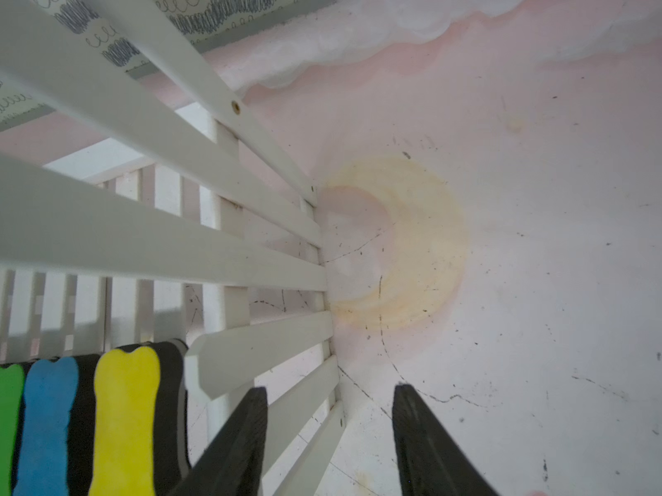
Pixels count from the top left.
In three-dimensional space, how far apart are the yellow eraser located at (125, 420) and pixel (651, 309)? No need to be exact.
0.32 metres
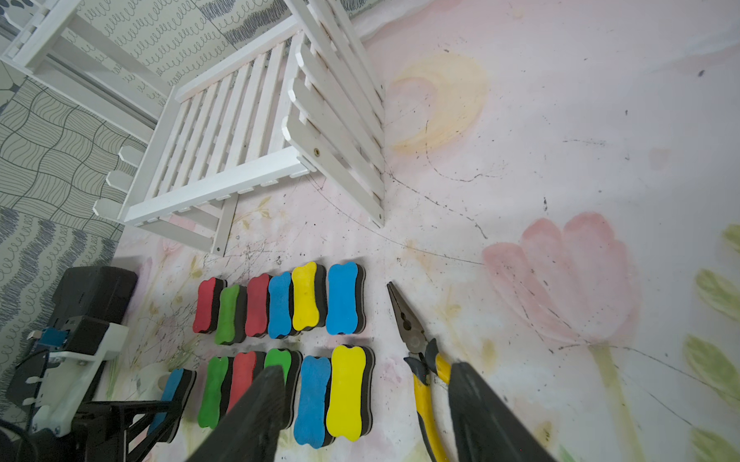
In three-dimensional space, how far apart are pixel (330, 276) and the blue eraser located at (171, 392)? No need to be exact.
0.24 metres
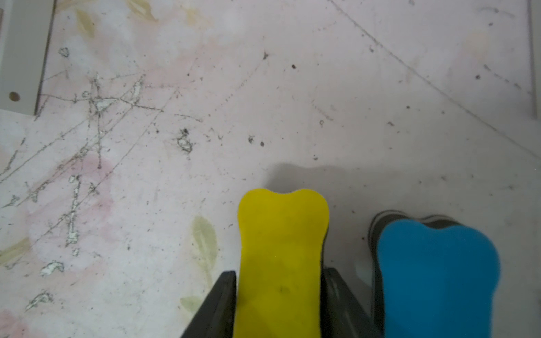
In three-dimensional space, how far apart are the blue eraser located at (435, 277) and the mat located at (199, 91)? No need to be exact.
0.13 metres
